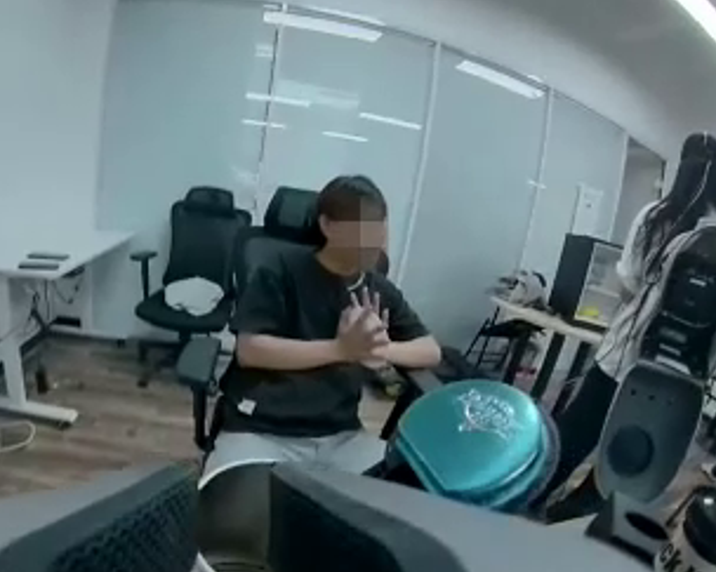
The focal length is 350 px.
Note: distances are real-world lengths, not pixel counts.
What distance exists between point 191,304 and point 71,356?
89.3 centimetres

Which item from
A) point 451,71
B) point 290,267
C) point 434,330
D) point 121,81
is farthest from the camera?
point 434,330

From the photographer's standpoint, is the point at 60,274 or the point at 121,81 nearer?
the point at 60,274

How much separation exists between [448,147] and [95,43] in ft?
8.370

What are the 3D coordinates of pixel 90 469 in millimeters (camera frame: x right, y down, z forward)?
(-1014, 761, 1049)

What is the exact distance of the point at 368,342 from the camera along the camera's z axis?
0.854 m

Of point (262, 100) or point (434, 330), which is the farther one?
point (434, 330)

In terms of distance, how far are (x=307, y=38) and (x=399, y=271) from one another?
174.3 cm

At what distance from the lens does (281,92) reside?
2.147 metres

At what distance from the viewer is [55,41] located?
1368mm

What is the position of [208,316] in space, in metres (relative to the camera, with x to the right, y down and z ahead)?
(-0.817, 0.172, 1.846)

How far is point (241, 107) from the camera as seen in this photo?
2.090m

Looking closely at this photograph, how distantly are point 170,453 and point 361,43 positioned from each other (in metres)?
2.701

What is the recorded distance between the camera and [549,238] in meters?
3.103

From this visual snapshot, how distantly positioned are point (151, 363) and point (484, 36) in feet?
10.936

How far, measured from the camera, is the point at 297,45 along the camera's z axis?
2100 mm

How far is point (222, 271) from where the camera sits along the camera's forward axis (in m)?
2.116

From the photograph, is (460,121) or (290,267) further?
(460,121)

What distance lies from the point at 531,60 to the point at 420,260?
1.850m

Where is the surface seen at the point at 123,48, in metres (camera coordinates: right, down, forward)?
(-1.412, -1.617, 1.735)

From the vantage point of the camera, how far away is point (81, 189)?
72.47 inches

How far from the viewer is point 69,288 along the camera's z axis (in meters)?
1.833

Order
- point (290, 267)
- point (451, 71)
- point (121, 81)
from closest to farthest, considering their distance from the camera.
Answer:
point (290, 267) → point (121, 81) → point (451, 71)
